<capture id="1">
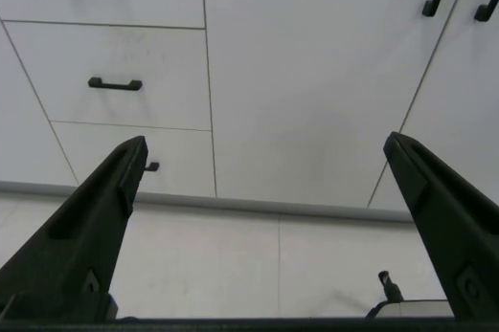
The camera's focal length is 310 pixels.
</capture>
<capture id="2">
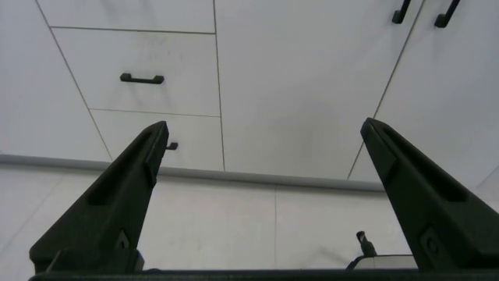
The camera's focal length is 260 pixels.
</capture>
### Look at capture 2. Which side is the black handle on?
right

